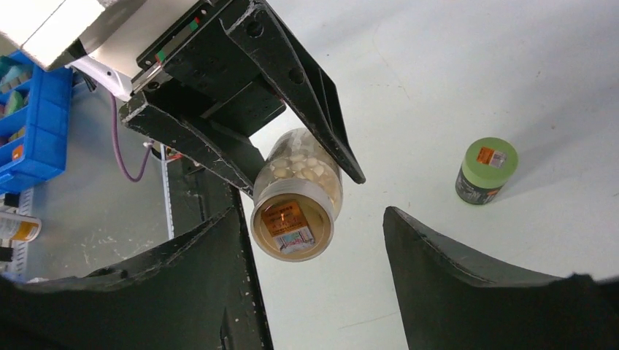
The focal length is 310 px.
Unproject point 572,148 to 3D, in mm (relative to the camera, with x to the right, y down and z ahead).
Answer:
(333, -36, 397)

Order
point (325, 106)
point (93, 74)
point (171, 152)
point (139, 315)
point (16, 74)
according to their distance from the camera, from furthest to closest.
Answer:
point (16, 74) > point (171, 152) > point (93, 74) > point (325, 106) > point (139, 315)

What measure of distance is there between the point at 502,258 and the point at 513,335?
38.3 centimetres

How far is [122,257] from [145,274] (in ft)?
1.898

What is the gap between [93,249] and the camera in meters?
0.580

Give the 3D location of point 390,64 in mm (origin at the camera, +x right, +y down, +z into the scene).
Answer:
(131, -186, 520)

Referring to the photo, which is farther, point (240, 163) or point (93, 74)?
point (93, 74)

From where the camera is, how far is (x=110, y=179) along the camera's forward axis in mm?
627

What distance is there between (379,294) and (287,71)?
338 millimetres

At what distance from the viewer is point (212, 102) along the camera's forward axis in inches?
7.68

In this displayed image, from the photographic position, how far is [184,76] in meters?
0.165

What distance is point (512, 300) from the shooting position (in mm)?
54

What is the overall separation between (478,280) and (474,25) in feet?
1.816

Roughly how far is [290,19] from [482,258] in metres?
0.641

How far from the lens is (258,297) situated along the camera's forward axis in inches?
18.15

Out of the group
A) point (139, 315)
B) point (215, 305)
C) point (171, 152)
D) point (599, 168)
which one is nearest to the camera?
point (139, 315)

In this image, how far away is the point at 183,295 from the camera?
0.086 metres

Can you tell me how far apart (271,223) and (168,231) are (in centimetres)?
45.9

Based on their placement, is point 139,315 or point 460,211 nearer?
point 139,315

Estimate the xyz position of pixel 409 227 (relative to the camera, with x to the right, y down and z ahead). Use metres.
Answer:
(0.035, 0.018, 0.112)

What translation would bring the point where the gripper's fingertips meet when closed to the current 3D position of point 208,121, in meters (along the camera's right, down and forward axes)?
(-0.066, -0.053, 0.052)

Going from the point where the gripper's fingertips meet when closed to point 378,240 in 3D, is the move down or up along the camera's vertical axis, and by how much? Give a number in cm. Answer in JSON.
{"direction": "down", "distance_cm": 7.2}

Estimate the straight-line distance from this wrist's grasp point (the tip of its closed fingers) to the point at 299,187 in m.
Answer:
0.014

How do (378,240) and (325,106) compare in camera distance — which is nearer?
(325,106)

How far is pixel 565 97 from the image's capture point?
42.0cm

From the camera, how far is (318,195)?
14.5 cm

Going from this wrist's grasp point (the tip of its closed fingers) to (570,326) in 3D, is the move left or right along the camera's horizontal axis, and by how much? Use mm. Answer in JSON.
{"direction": "right", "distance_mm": 39}
